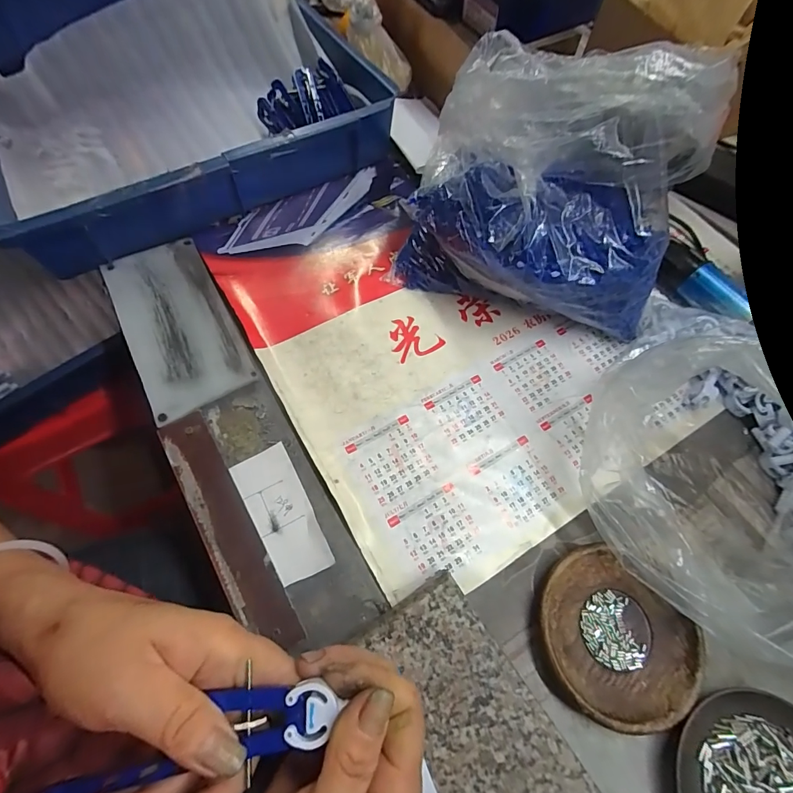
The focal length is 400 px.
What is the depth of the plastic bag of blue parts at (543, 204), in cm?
34.2
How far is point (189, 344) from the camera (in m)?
0.388
